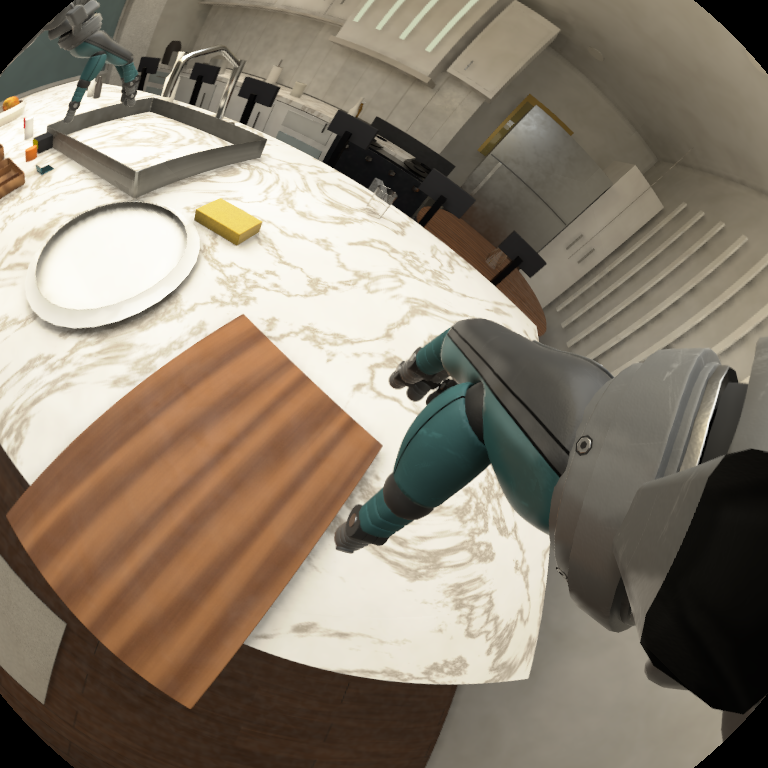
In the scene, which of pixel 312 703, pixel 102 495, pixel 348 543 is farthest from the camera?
pixel 312 703

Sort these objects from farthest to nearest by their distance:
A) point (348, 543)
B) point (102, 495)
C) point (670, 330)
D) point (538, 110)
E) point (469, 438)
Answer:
1. point (538, 110)
2. point (670, 330)
3. point (102, 495)
4. point (348, 543)
5. point (469, 438)

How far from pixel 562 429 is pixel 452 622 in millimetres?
484

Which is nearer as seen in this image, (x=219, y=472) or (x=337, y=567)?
(x=219, y=472)

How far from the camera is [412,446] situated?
97 mm

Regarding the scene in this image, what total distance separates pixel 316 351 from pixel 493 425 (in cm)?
44.0

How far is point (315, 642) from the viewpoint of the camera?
0.857ft

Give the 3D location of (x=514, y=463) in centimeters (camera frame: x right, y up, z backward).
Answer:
(3.1, -1.9, -6.4)

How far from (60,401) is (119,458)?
0.133 m

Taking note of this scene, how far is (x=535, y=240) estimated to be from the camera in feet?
6.886

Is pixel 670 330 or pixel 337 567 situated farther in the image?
pixel 670 330

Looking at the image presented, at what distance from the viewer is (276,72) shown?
5.357ft

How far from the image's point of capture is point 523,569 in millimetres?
483

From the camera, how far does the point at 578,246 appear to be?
6.906ft

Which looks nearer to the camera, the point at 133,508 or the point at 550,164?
the point at 133,508

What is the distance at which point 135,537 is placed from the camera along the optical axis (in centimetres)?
20.8

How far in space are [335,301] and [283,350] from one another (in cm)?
17.2

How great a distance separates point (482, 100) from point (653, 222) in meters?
1.881

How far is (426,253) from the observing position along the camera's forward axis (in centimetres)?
90.9

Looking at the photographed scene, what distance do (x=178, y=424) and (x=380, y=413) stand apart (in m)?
0.311

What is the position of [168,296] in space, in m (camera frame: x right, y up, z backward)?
(-0.345, 0.140, -0.375)

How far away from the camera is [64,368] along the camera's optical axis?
0.234 metres

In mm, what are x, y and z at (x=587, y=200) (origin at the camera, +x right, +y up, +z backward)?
(1637, 1476, -1675)
